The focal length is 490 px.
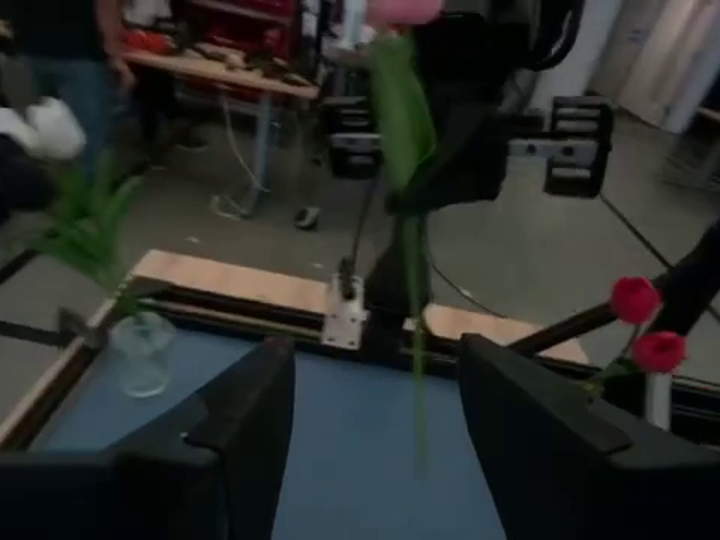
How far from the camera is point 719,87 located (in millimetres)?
5149

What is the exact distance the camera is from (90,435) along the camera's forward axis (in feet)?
1.659

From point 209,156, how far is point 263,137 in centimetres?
68.4

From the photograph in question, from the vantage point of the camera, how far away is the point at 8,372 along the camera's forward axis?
5.044 feet

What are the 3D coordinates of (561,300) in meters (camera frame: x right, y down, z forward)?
(1.079, 0.165, 2.648)

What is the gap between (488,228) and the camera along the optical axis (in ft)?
10.771

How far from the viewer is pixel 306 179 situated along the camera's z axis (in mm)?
3335

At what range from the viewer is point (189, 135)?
3.474m

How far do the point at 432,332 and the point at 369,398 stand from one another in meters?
0.172

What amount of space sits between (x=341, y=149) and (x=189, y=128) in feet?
11.804

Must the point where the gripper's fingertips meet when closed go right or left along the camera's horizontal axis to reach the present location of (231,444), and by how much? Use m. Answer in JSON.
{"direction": "left", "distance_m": 0.022}

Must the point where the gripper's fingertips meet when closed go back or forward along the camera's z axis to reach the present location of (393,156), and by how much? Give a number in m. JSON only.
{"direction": "forward", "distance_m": 0.159}

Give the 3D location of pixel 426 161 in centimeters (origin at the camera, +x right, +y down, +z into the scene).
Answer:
(3.7, -6.1, 27.4)

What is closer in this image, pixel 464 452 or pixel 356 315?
pixel 464 452

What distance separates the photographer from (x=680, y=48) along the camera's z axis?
518.1 centimetres

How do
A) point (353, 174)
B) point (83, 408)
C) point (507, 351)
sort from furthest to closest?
point (83, 408)
point (353, 174)
point (507, 351)

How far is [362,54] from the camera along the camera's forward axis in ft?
7.479

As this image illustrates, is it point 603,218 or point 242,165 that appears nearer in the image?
point 242,165

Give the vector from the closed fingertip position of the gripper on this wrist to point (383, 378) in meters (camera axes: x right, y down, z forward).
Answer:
(0.026, 0.131, 0.566)

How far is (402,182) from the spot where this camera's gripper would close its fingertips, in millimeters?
172

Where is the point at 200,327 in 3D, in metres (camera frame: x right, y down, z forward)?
(-0.227, 0.082, 0.678)

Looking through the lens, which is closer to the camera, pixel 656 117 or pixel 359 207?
pixel 359 207

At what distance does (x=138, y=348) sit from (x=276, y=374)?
0.505 metres

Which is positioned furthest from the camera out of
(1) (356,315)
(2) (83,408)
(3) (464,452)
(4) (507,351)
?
(1) (356,315)

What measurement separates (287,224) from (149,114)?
130.3cm

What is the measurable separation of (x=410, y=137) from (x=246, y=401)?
222 mm

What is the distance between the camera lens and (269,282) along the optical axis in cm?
81.0
